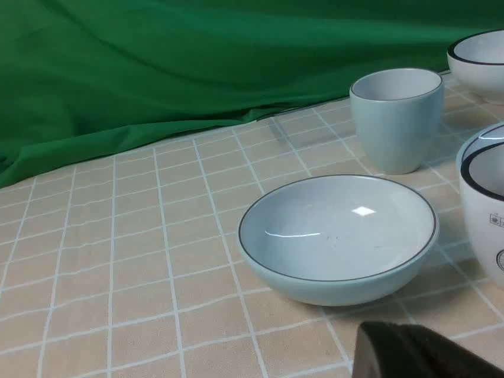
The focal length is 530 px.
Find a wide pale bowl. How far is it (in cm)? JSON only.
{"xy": [336, 236], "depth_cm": 40.1}
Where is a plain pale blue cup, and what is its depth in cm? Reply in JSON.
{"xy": [397, 119], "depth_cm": 42.6}
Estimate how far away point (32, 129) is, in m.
0.64
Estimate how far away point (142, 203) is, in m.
0.52
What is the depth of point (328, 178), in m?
0.40
